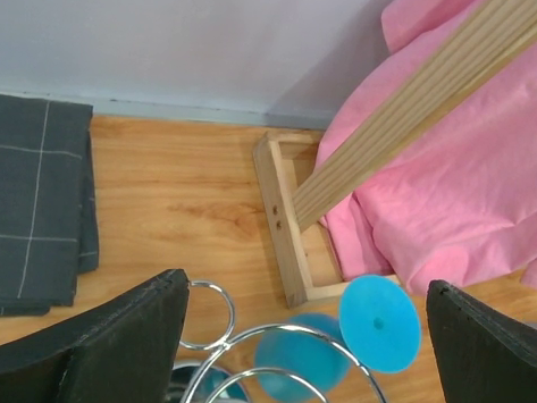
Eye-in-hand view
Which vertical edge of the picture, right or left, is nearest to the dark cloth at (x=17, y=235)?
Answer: Left.
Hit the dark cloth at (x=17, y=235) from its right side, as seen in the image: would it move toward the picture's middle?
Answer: No.
